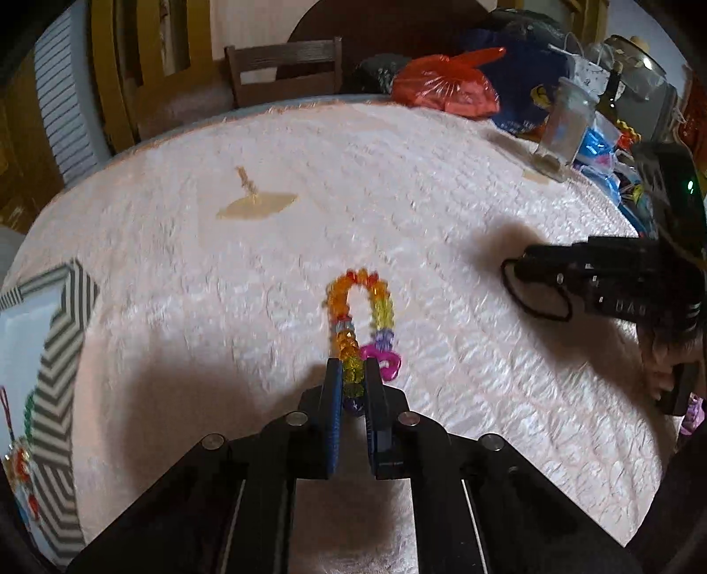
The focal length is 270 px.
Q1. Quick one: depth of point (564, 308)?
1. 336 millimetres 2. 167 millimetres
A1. 2.

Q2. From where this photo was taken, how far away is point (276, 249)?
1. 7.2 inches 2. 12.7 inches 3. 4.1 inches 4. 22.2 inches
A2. 1.

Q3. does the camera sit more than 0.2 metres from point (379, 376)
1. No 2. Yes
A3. 1.

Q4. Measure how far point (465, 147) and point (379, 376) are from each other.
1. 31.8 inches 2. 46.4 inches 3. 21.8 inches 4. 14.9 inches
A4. 4.

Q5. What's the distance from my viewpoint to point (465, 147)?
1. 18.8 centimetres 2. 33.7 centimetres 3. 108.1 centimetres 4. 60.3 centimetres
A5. 2.

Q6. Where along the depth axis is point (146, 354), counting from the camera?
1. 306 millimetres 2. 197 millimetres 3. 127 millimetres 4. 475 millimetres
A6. 3.

